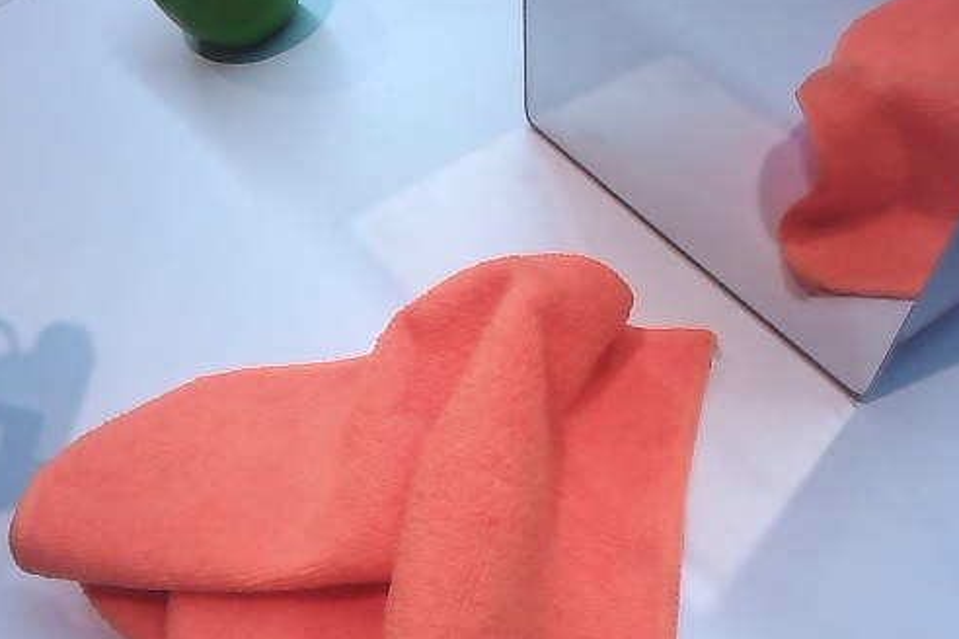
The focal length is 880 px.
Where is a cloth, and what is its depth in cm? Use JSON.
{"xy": [443, 511], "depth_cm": 25.8}
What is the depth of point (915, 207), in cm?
24.5
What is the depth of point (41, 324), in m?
0.379
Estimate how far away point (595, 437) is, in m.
0.313
